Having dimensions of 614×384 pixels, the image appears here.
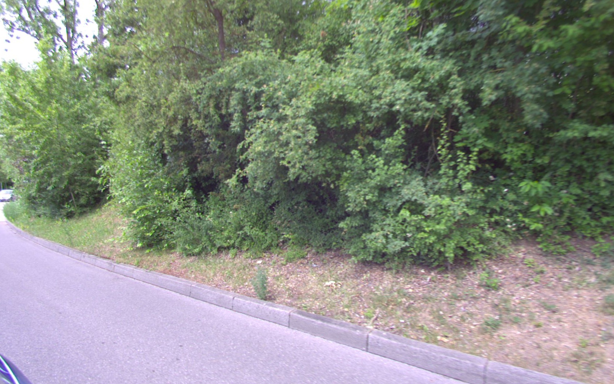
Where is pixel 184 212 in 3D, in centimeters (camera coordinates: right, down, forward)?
(-224, 37, 652)

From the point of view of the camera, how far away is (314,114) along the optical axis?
4.40m

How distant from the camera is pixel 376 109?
4820 mm

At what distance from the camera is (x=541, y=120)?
398 centimetres

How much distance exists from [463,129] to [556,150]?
1090 mm

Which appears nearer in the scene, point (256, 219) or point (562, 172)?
point (562, 172)

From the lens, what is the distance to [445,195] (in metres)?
3.99

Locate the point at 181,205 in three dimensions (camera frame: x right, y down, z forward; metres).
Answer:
(-2.29, 0.24, 6.53)

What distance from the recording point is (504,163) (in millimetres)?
5676

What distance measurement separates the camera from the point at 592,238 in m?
3.91

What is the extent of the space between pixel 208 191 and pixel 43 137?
1085 cm

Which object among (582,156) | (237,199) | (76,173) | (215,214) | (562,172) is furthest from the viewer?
(76,173)

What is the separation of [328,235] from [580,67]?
3.64m

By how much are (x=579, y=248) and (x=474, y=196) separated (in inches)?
44.6

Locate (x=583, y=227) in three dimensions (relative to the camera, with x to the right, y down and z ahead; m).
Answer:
(3.02, 0.38, 4.04)

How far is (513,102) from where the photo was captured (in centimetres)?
450

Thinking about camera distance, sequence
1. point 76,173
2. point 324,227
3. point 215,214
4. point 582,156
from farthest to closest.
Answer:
point 76,173 → point 215,214 → point 324,227 → point 582,156

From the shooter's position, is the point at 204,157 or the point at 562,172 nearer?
the point at 562,172

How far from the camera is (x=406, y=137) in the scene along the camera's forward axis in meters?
4.40

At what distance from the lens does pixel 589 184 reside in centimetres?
397

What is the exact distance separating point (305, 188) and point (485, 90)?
3117 millimetres

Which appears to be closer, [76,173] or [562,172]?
[562,172]

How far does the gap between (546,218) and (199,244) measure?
5.51 meters
